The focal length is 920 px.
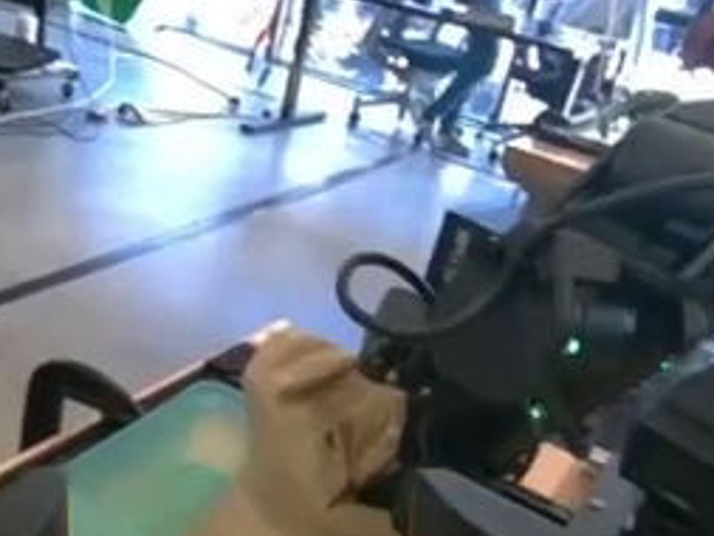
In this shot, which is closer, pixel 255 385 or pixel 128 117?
pixel 255 385

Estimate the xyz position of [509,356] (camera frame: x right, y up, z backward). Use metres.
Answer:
(0.070, -0.043, -0.459)

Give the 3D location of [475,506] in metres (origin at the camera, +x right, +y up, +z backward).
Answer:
(0.012, -0.024, -0.096)

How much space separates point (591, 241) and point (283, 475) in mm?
228

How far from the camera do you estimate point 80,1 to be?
4438mm

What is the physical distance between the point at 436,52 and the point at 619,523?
401.0 cm

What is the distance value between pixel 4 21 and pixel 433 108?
7.052 ft

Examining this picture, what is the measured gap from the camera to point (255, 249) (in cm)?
323.4

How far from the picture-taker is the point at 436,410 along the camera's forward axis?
50.5 centimetres

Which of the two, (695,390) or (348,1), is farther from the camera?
(348,1)

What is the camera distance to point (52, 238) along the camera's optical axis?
2.92 metres

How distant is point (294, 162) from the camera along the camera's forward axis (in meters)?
4.25

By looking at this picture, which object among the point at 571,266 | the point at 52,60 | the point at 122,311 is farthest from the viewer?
the point at 52,60

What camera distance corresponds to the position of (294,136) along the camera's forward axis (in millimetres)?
4644

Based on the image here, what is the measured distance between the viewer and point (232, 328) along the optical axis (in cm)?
265.7

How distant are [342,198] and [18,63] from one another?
5.049ft

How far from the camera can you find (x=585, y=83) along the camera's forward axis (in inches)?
159.53

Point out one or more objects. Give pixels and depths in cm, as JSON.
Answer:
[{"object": "tan hat", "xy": [311, 478], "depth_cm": 54.4}]
